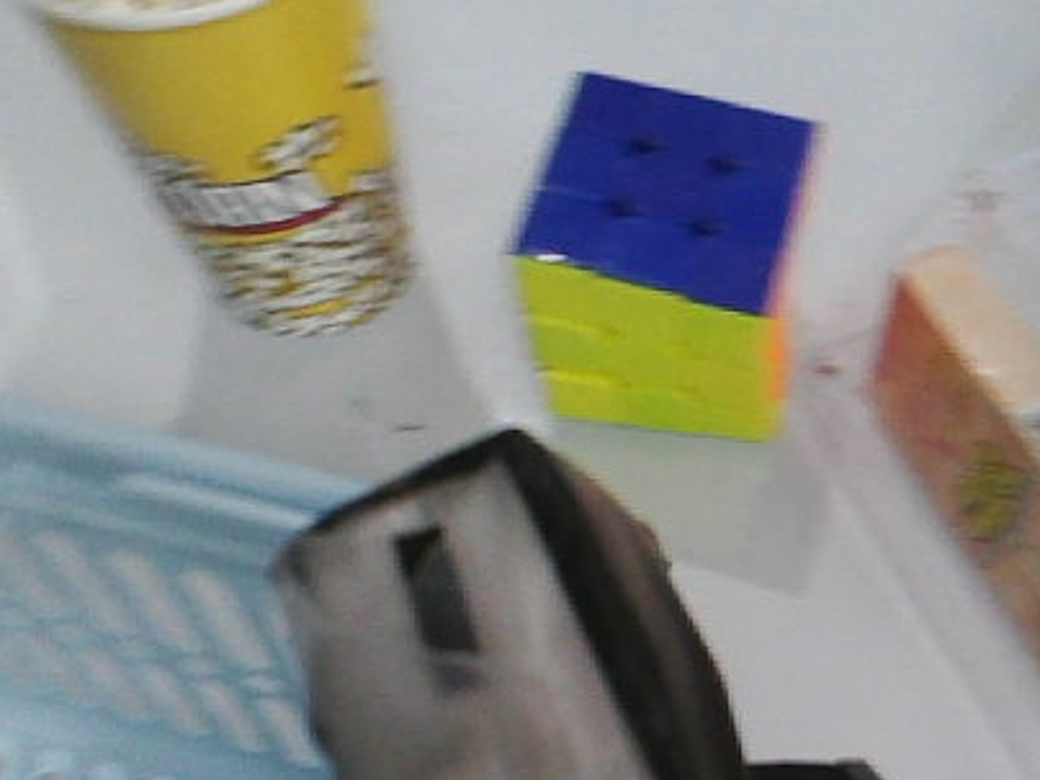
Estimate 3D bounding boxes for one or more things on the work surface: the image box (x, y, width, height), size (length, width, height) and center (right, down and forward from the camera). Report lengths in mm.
rubik's cube: [512, 75, 304, 365]; [93, 86, 93]; [55, -40, 469] mm

